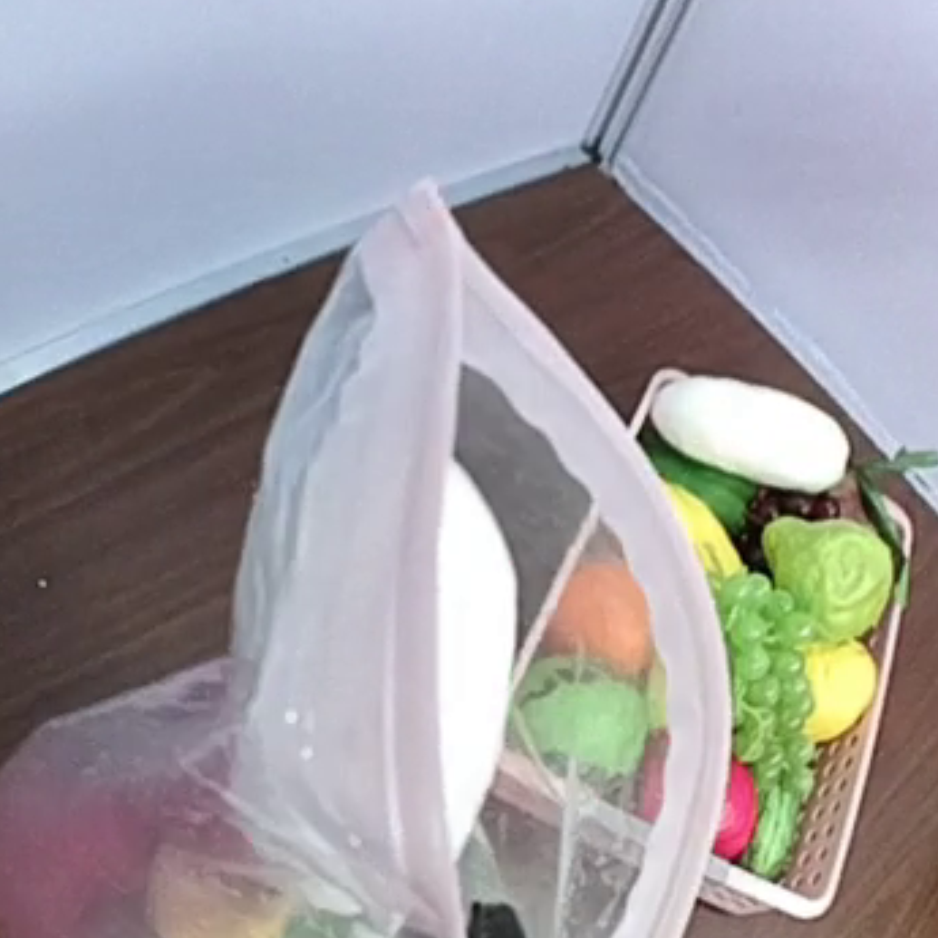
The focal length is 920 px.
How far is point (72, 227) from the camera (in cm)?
52.4
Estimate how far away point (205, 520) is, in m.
0.535
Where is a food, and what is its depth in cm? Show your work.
Pixel: (743, 428)
Endpoints: (737, 472), (765, 387)
Apparent size = sqrt((765 - 737)^2 + (472 - 387)^2) = 89 px
Real size ≈ 5.5 cm
Distance = focal length * real size / apparent size = 920 * 5.5 / 89 = 56.9 cm
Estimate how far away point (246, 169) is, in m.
0.593
